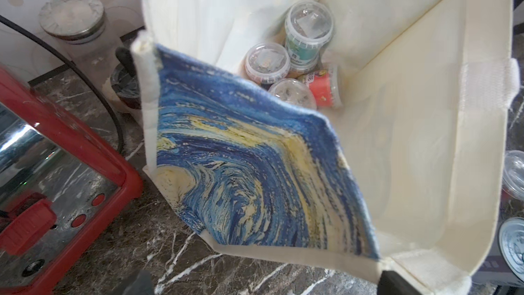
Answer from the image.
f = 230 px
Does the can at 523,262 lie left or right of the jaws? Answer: right
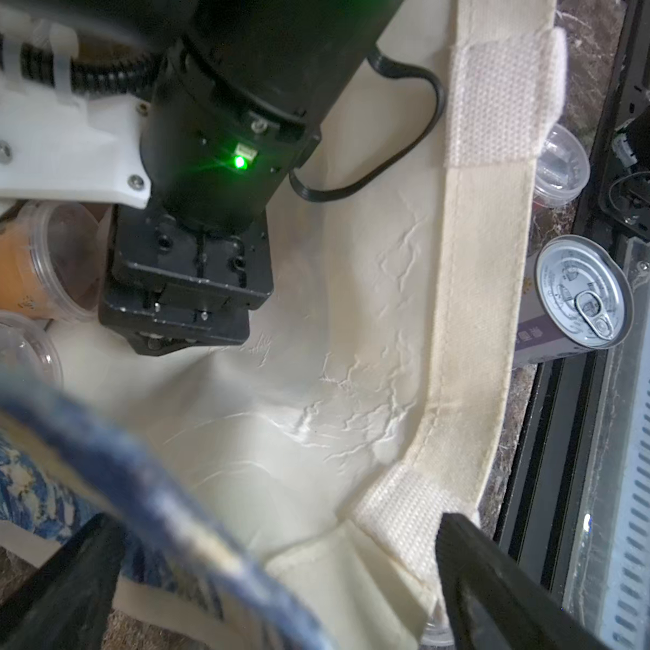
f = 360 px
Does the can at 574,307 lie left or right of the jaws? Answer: right
